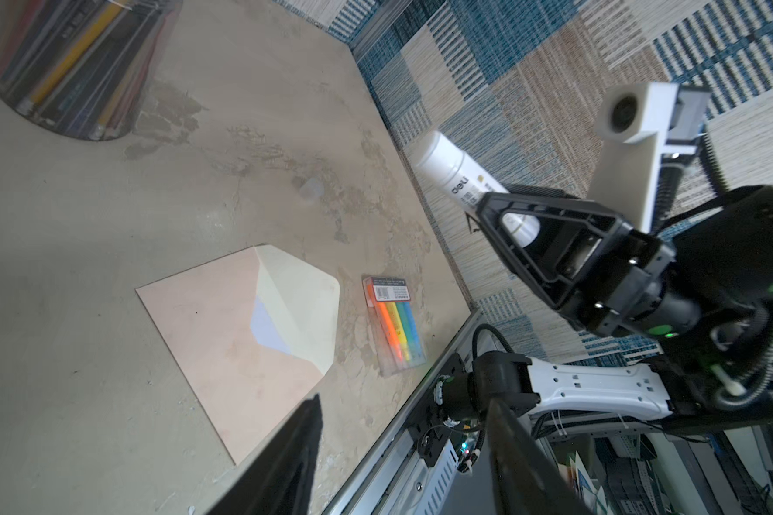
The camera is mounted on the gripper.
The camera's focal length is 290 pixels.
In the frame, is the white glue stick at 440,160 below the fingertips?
no
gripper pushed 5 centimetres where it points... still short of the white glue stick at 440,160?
yes
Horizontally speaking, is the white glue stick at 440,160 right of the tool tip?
yes
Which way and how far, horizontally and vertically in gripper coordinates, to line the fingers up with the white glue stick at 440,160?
2.3 centimetres to the right; 5.6 centimetres up
